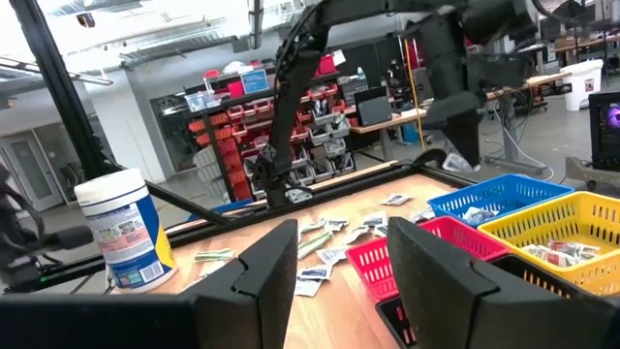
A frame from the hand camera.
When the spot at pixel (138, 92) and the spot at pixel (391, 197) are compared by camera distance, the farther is the spot at pixel (138, 92).
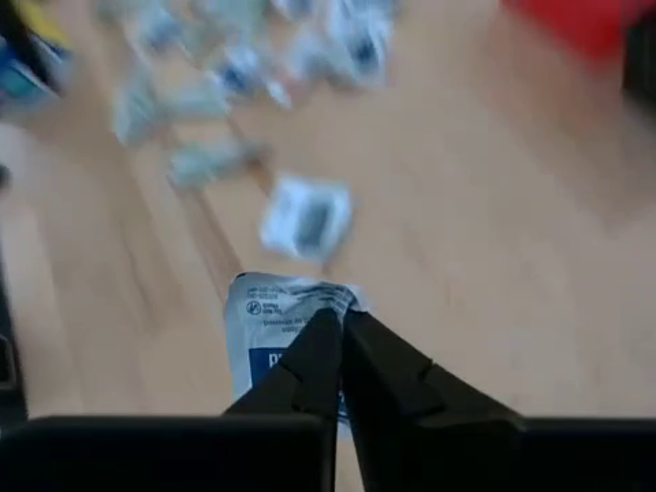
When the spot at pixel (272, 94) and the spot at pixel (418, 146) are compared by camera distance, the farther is the spot at pixel (272, 94).
